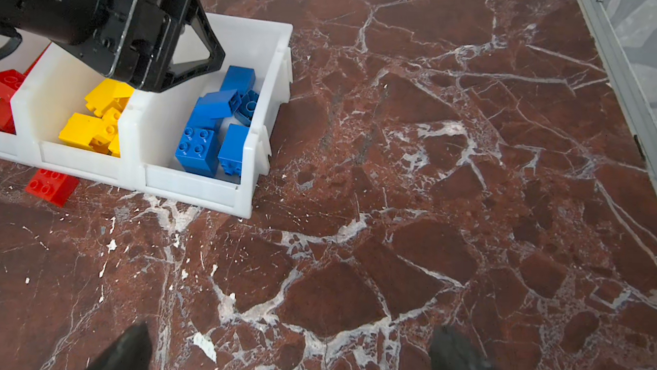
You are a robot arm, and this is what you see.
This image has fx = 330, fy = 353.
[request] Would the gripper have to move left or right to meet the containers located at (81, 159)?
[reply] left
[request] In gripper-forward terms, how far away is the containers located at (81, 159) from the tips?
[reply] ~0.234 meters
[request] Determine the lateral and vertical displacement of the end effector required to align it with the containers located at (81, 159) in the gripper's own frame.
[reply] 0.200 meters to the left, then 0.071 meters down
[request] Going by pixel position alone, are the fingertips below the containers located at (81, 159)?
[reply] yes
